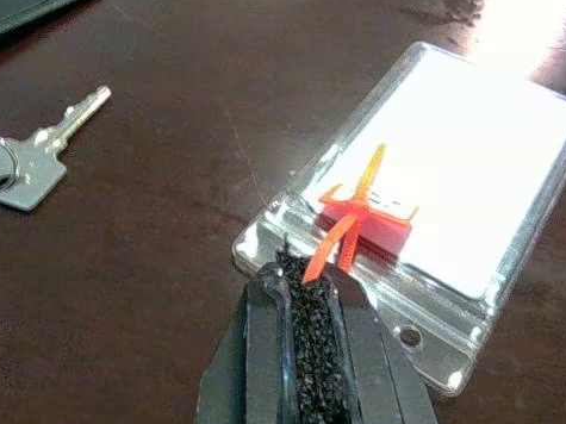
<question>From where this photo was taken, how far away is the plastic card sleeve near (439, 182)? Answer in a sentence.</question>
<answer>The camera sees the plastic card sleeve near (439, 182) at a depth of 6.1 inches.</answer>
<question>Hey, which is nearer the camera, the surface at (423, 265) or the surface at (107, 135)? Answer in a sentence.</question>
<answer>From the camera's viewpoint, the closer of the surface at (423, 265) and the surface at (107, 135) is the surface at (423, 265).</answer>
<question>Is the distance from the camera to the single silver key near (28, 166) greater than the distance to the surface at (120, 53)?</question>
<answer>No.</answer>
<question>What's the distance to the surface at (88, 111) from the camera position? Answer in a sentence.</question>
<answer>From the look of it, the surface at (88, 111) is 6.6 inches from the camera.</answer>
